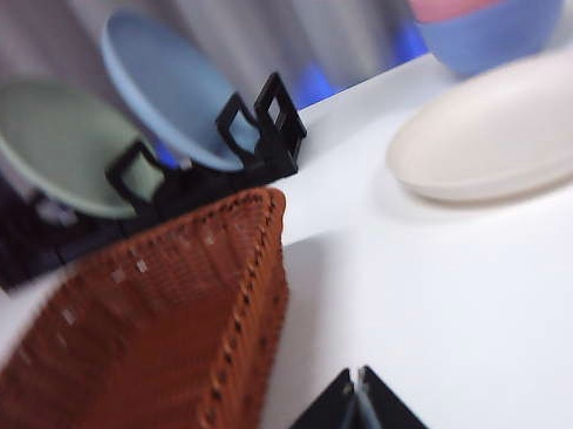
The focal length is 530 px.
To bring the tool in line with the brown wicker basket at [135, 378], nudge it left.
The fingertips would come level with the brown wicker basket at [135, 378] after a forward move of 20.3 centimetres.
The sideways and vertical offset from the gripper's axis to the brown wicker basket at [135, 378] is 15.3 centimetres to the left and 12.4 centimetres down.
